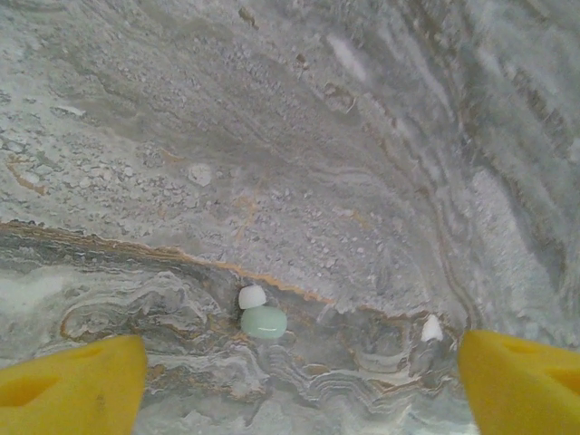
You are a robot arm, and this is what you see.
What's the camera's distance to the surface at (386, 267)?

21.5 centimetres

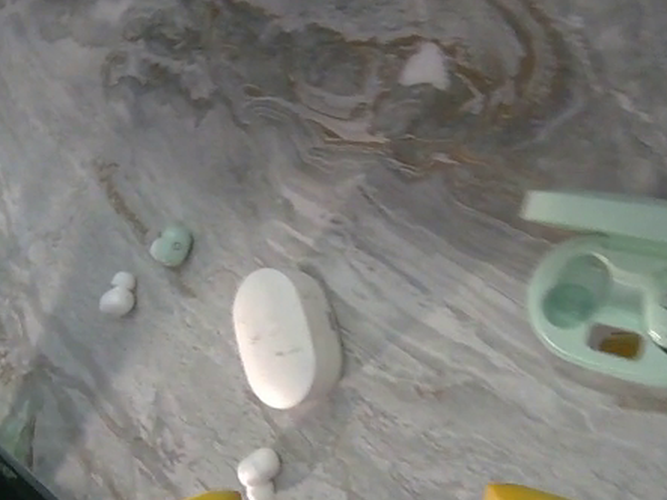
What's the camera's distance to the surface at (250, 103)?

29.3 centimetres

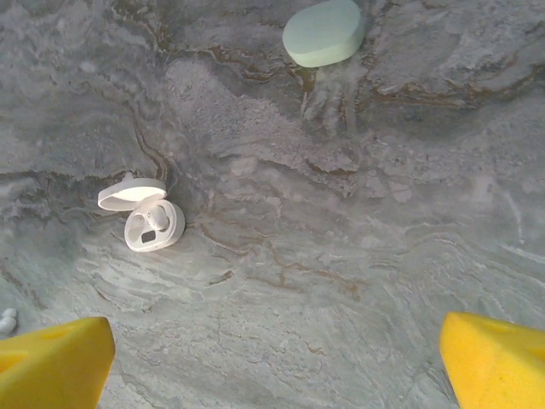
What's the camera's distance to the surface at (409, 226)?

21.3 centimetres

